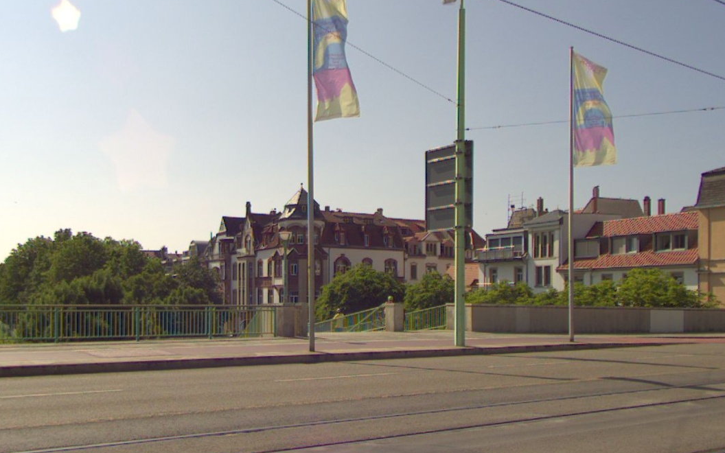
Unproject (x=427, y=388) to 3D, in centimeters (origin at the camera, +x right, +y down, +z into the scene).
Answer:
(96, 235, 1032)

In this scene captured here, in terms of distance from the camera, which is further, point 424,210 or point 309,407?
point 424,210

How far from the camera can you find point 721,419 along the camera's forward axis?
851 cm

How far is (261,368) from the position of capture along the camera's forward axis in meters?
13.6

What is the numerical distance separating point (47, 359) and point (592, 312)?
25.8 meters

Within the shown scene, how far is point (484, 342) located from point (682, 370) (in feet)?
25.5

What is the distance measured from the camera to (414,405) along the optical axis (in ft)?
28.7

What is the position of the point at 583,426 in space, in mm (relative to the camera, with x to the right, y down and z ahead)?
(2376, 2108, 7671)

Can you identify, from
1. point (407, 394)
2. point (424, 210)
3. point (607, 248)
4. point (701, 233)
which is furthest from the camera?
point (607, 248)

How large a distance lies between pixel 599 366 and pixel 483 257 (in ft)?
186

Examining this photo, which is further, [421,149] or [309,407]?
[421,149]

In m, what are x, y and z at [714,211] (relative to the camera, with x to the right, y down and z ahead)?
(24.46, -0.78, 52.67)

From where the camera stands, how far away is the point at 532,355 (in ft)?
59.2

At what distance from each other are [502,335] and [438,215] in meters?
4.58

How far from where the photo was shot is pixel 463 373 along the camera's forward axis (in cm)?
1351

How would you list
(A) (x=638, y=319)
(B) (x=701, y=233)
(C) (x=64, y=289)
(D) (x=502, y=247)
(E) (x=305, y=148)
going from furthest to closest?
1. (D) (x=502, y=247)
2. (B) (x=701, y=233)
3. (C) (x=64, y=289)
4. (A) (x=638, y=319)
5. (E) (x=305, y=148)

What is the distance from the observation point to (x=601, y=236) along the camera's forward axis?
62145 mm

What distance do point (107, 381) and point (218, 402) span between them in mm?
3144

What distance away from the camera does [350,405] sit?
839 centimetres

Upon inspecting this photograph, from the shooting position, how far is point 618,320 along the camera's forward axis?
3346cm

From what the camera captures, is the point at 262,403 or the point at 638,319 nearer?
the point at 262,403

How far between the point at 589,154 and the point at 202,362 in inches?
639

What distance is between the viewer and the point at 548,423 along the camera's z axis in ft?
25.7
